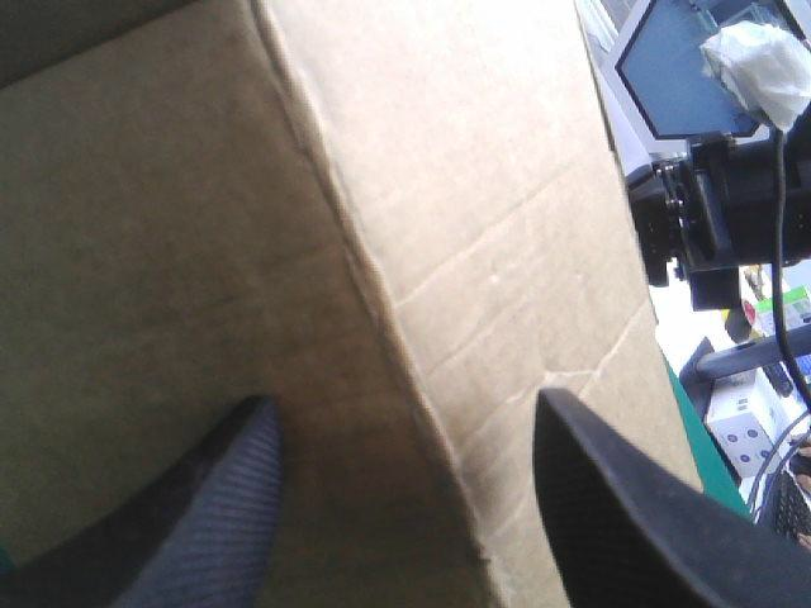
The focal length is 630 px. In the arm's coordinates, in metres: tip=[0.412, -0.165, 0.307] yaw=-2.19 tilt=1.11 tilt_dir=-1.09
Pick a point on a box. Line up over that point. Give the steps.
Box: pixel (418, 318)
Spot straight below the gripper: (409, 437)
Gap right in the picture ~ -0.009 m
Gap up in the picture ~ 0.017 m
Picture right, in the arm's axes = (cos(yaw), sin(yaw)) = (cos(-2.19), sin(-2.19)) = (-0.580, -0.814)
Picture up, in the arm's axes = (-sin(yaw), cos(yaw)) = (0.814, -0.580)
Move = gap right * picture right + gap up * picture up = -0.009 * (-0.580, -0.814) + 0.017 * (0.814, -0.580) = (0.019, -0.003) m
Goal = tip + move = (0.412, -0.165) + (0.019, -0.003) = (0.431, -0.168) m
Length of the move = sqrt(0.019**2 + (-0.003)**2) = 0.019 m
Lined up to begin with (within 0.02 m)? 0.019 < 0.02, so yes
